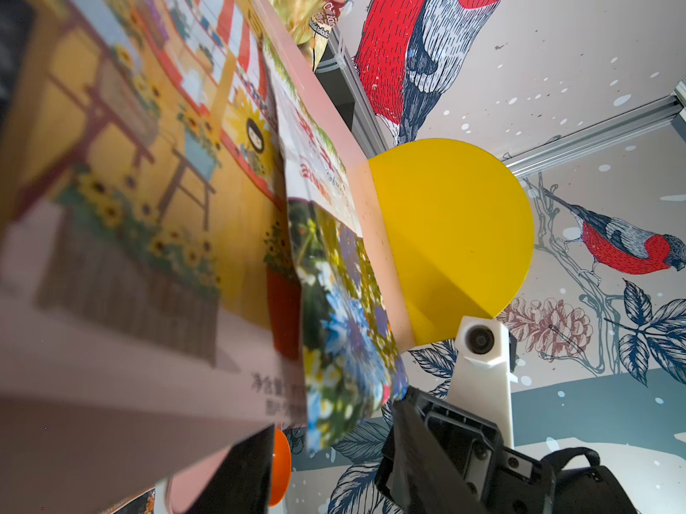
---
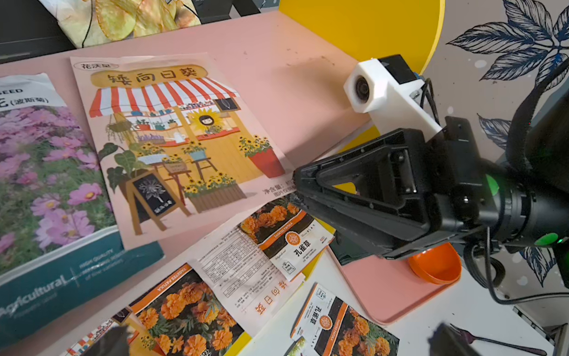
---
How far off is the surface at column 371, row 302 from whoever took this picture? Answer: 62.5 centimetres
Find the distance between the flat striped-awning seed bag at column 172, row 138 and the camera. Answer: 20.7 centimetres
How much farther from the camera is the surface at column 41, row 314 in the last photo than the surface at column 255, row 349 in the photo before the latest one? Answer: 5.9 centimetres
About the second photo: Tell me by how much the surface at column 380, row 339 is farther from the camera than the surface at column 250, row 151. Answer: 36.1 centimetres
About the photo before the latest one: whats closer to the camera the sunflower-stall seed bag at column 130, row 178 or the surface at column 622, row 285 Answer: The sunflower-stall seed bag at column 130, row 178
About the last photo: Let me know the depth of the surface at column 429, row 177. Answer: 19.3 centimetres
